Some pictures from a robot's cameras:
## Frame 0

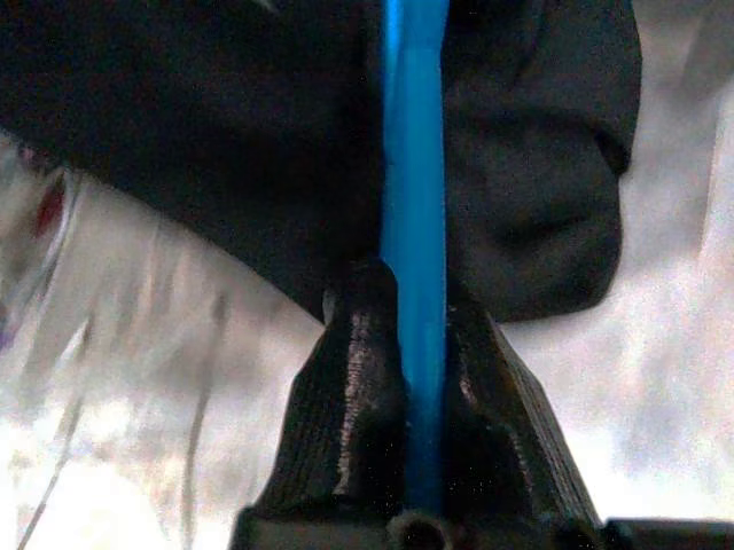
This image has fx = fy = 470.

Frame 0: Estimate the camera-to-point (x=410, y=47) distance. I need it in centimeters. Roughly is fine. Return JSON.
{"answer_cm": 10}
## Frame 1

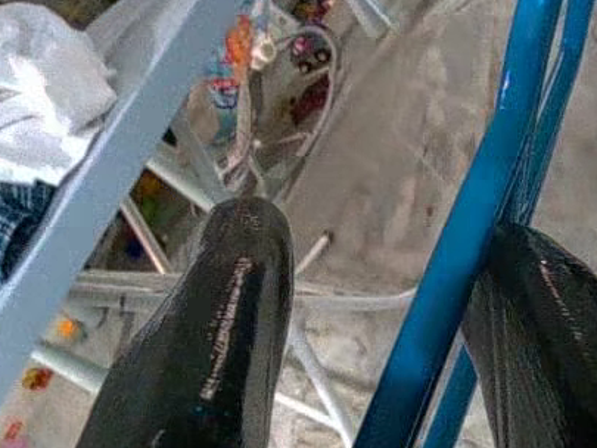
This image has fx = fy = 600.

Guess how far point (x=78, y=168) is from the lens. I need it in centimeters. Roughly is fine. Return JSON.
{"answer_cm": 55}
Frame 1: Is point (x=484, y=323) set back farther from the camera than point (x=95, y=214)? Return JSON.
{"answer": false}
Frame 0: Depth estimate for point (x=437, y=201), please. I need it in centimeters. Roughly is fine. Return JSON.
{"answer_cm": 8}
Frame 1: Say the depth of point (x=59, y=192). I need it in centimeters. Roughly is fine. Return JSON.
{"answer_cm": 56}
